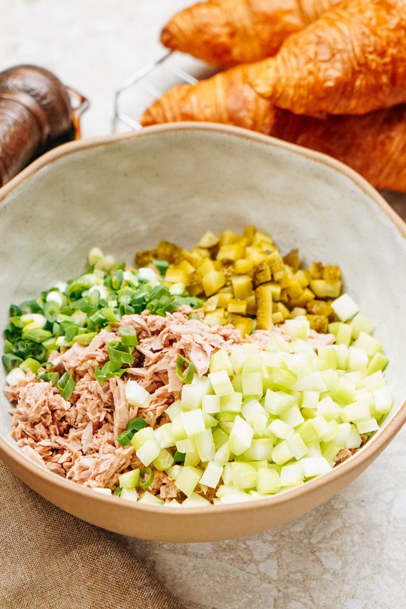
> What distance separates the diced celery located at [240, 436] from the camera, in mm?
That's 340 mm.
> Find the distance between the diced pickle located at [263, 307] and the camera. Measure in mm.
391 mm or so.
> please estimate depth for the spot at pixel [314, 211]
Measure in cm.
Around 41.1 cm.
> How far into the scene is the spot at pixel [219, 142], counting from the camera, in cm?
Approximately 41.0 cm.
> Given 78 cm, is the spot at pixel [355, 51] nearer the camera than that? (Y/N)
Y
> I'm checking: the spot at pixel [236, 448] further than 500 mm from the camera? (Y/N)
N
